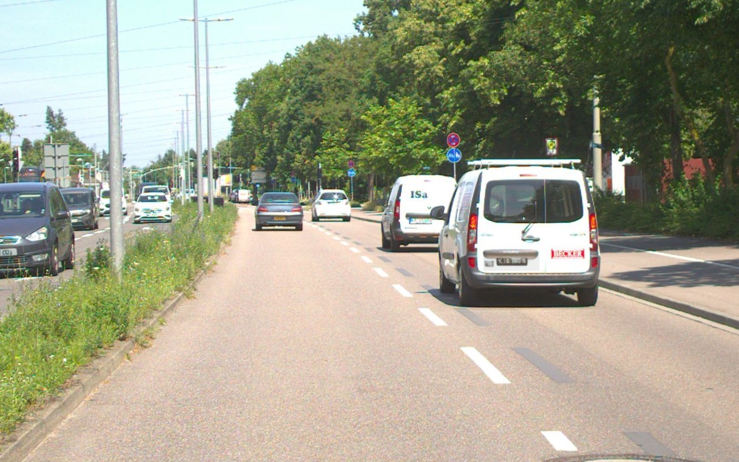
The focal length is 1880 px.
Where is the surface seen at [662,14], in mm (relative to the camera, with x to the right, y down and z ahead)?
(6286, -4607, 40349)

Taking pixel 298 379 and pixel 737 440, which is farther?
pixel 298 379

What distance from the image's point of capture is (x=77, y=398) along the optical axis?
494 inches

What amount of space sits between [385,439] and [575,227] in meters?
11.7

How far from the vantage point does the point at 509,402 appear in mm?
13317

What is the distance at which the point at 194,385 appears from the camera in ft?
47.6

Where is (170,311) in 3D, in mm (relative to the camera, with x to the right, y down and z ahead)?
(-2252, 901, 21319)

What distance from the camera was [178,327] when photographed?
20171 mm

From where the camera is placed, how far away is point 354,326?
66.6 ft

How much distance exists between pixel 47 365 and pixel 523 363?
14.4 feet

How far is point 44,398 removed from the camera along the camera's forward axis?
11.9 m

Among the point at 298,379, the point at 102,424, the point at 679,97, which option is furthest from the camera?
the point at 679,97

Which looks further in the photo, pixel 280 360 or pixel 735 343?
pixel 735 343

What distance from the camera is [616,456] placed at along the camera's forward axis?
35.2ft

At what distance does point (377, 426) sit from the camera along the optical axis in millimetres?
11949

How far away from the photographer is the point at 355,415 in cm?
1256

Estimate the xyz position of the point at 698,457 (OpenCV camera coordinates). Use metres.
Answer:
(1.84, 1.26, 10.58)

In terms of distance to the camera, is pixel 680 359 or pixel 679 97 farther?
pixel 679 97

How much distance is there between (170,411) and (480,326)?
7911mm

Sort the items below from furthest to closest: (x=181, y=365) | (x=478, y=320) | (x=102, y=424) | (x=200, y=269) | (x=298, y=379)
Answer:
(x=200, y=269), (x=478, y=320), (x=181, y=365), (x=298, y=379), (x=102, y=424)

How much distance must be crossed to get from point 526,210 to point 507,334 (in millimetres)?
3884

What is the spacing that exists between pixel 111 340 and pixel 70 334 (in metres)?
0.40

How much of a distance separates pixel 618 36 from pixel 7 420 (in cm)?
3916
